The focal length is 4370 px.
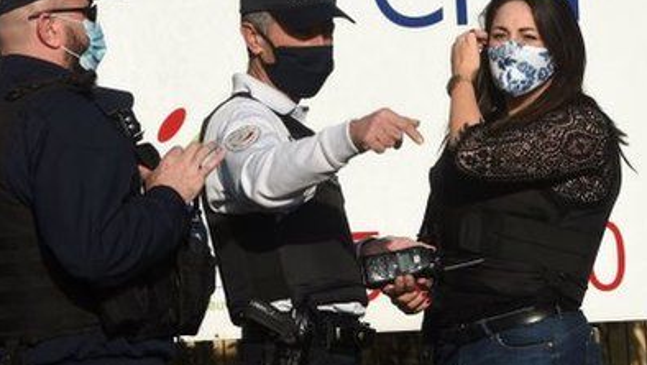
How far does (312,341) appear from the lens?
1072 cm

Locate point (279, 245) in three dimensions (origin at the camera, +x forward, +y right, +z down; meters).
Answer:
(11.05, -0.11, 0.16)

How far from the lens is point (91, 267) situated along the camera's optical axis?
28.8 ft

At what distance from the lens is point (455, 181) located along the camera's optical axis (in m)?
11.1

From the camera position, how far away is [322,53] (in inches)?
436

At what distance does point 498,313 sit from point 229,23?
269 centimetres

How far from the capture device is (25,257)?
9.10m

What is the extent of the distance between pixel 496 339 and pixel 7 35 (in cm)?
183

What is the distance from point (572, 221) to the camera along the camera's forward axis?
1077 centimetres

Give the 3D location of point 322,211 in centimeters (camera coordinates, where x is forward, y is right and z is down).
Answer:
(1114, 0, 7)

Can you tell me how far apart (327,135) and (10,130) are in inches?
45.8

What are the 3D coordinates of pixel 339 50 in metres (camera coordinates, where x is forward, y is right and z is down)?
(13.40, 0.05, -0.41)

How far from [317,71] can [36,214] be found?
2213 millimetres

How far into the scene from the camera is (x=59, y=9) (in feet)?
31.0

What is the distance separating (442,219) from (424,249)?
0.15 metres

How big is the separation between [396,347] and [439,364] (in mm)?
5970

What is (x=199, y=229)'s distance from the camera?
32.5 ft

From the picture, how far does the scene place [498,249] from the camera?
1074cm
